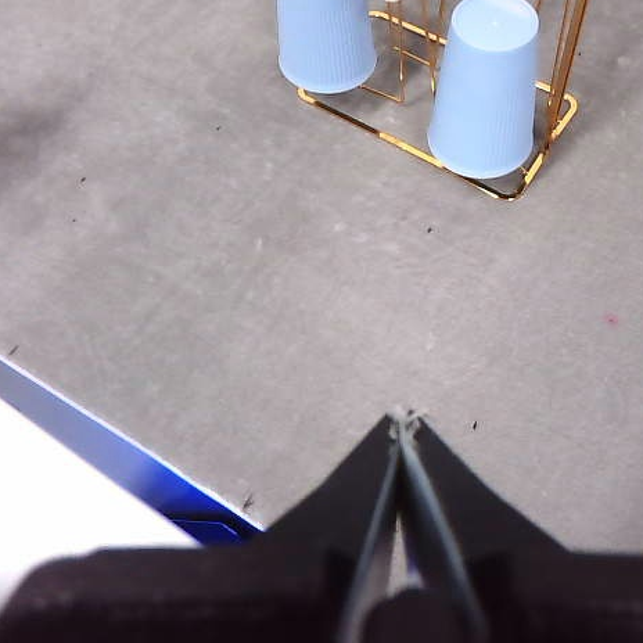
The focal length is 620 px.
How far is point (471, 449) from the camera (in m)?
0.430
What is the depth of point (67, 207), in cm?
51.6
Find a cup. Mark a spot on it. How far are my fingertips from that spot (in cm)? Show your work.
Where the fingertips would meet: at (406, 429), depth: about 13.4 cm
Cup: at (481, 136), depth: about 43.8 cm
Forward = object depth - fingertip depth = 43.8 - 13.4 = 30.4 cm
Right of the fingertips: about 5.2 cm
Down from the fingertips: about -14.7 cm
Distance = sqrt(forward^2 + right^2 + down^2) = sqrt(30.4^2 + 5.2^2 + (-14.7)^2) = 34.2 cm
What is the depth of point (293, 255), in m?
0.495
